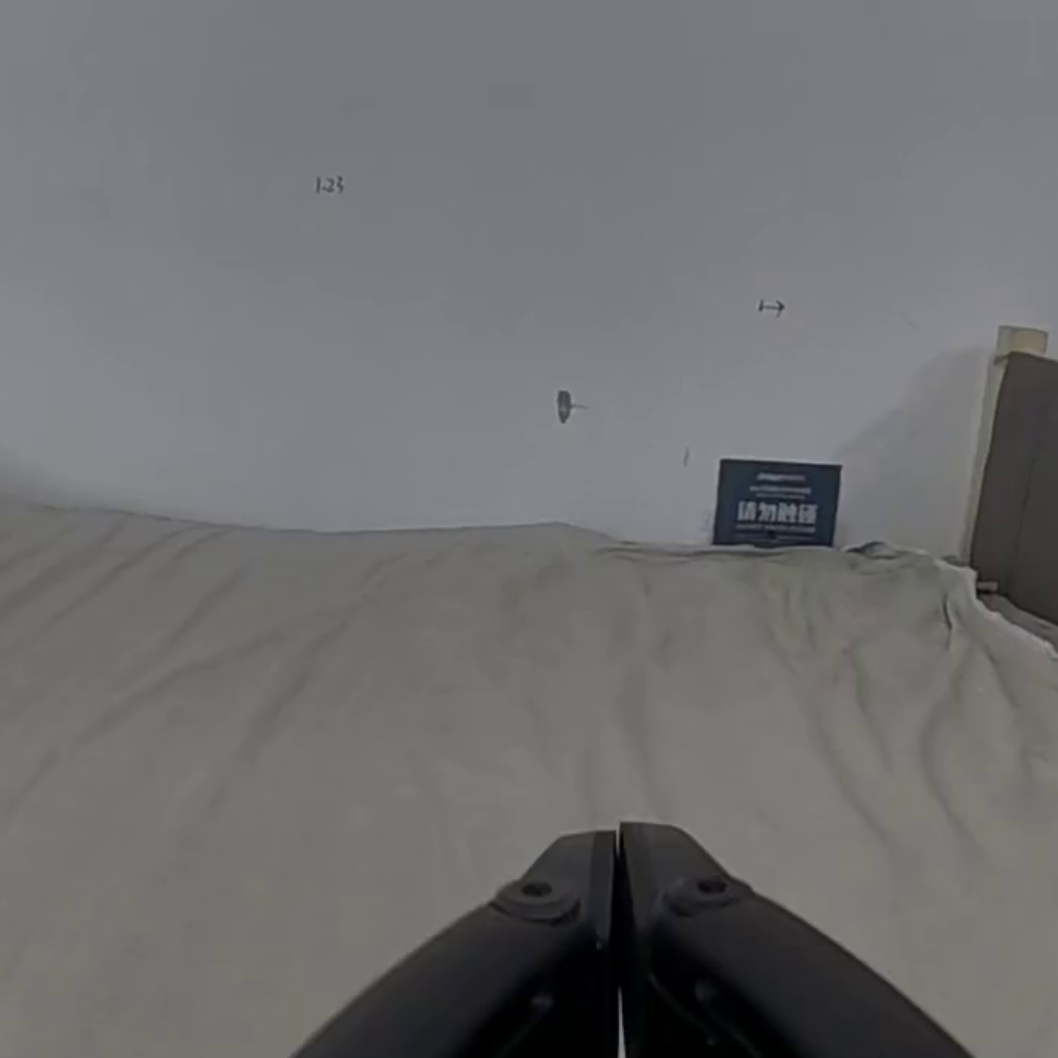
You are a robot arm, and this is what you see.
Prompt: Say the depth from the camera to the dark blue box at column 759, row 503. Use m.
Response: It's roughly 1.227 meters from the lens.

